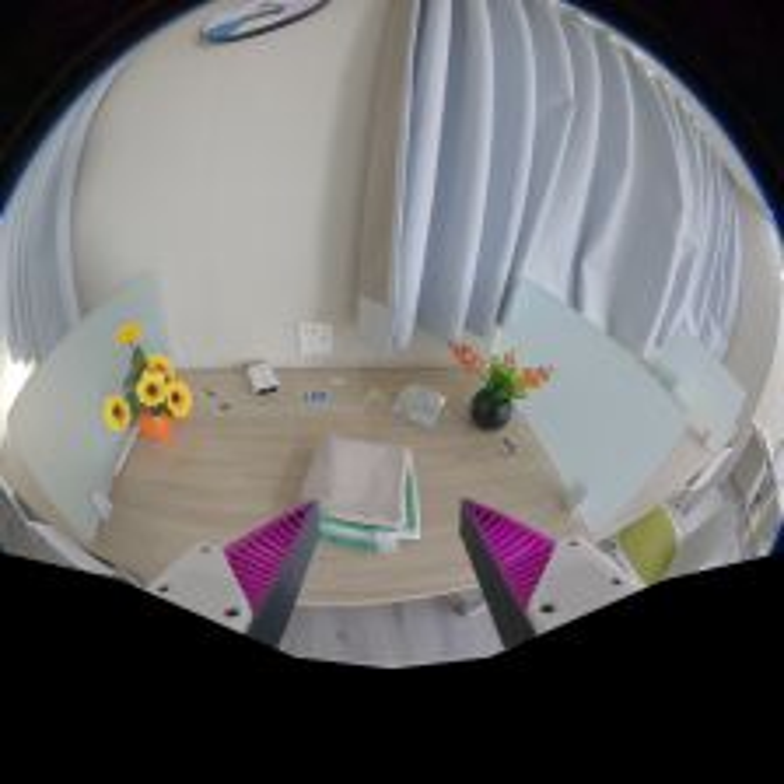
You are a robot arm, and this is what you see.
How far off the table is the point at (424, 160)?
approx. 556 mm
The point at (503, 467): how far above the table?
approx. 0 mm
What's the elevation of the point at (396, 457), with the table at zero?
approx. 18 mm
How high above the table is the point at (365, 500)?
approx. 23 mm
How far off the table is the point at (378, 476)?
approx. 19 mm
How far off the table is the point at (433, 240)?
approx. 385 mm
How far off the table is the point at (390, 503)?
approx. 22 mm
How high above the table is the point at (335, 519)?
approx. 36 mm
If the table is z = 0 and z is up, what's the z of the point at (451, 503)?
approx. 0 mm
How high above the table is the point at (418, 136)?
approx. 607 mm
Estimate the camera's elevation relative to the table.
approx. 477 mm
